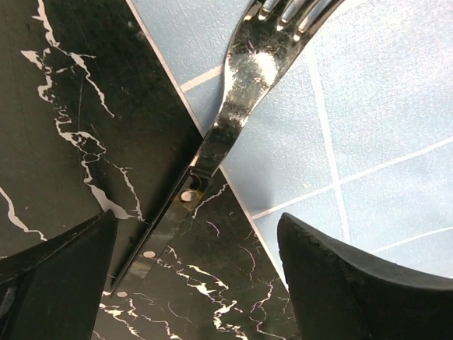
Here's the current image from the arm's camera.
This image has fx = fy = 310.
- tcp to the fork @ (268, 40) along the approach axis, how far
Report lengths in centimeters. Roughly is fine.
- 2 centimeters ahead.
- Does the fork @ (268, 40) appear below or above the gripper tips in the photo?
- In the photo, the fork @ (268, 40) is above the gripper tips.
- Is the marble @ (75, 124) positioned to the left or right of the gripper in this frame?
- From what I can see, left.
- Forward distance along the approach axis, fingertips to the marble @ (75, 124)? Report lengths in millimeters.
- 7 millimeters.
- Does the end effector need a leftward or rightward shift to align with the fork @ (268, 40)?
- From what I can see, right.
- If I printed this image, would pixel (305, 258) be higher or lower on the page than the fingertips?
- In the image, pixel (305, 258) appears lower than the fingertips.
